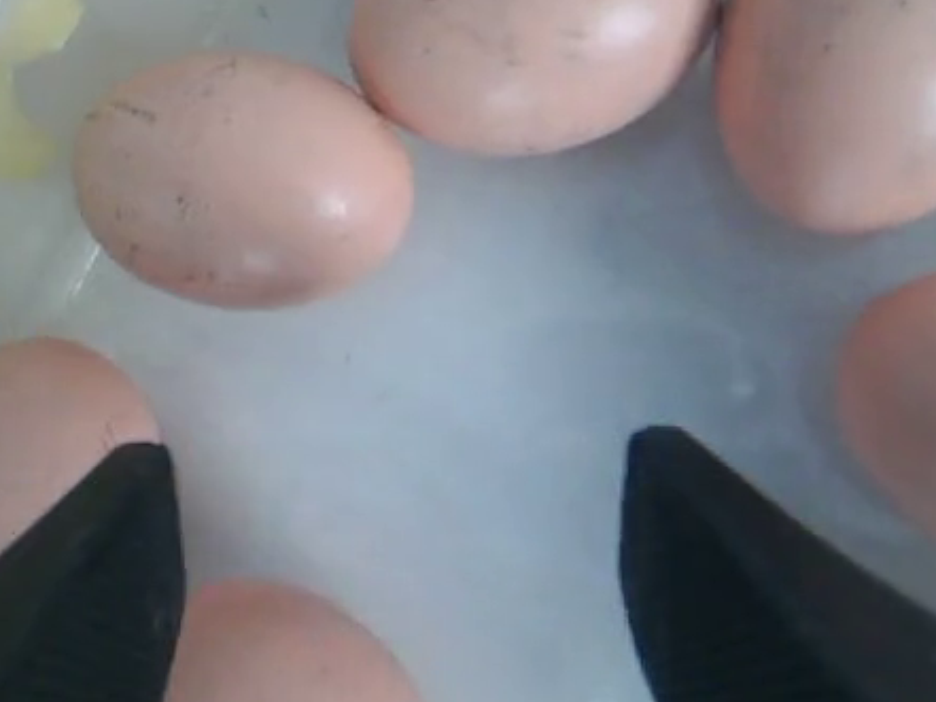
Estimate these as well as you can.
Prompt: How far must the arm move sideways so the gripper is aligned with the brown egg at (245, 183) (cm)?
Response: left: 2.2

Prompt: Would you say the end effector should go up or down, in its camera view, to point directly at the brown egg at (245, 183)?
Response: up

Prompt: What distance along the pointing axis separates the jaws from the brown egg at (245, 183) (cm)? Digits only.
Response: 5.1

